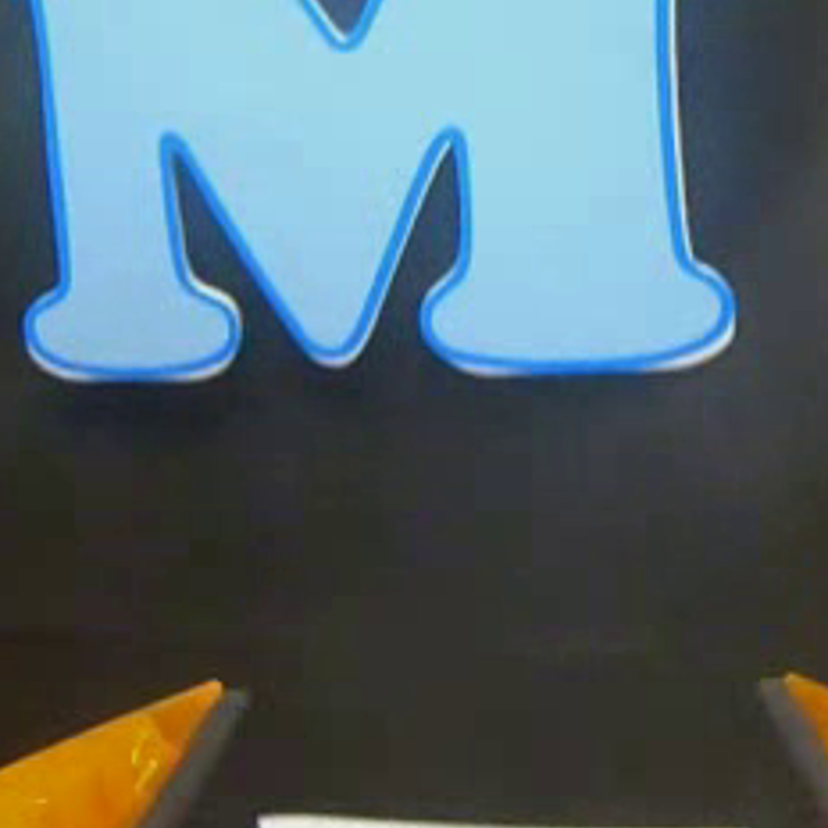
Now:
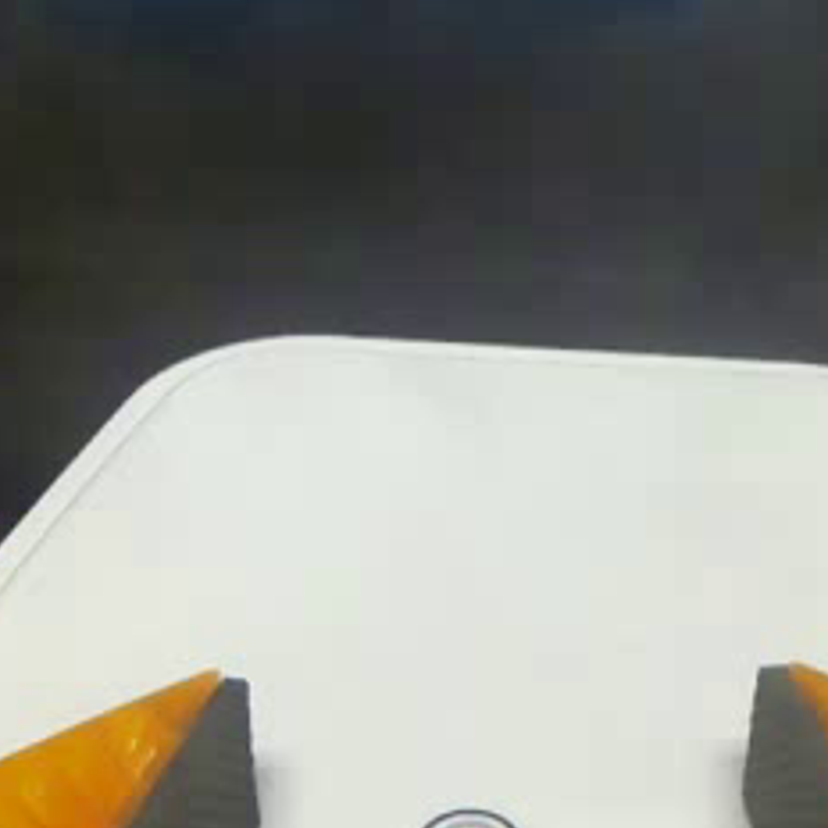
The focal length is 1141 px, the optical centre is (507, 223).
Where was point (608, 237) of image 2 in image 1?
[599, 609]
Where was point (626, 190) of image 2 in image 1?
[614, 568]
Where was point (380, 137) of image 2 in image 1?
[374, 526]
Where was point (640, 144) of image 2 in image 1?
[626, 527]
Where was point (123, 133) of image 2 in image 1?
[127, 517]
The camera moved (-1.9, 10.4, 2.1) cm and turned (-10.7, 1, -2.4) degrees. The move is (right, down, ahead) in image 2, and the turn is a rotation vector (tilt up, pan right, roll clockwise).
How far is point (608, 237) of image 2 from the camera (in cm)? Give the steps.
In image 1: (599, 609)
Lens distortion: too large to triangulate
Depth by eye ≈ 52.4 cm
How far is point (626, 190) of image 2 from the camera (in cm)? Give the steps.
In image 1: (614, 568)
Lens distortion: too large to triangulate
Depth by eye ≈ 51.6 cm
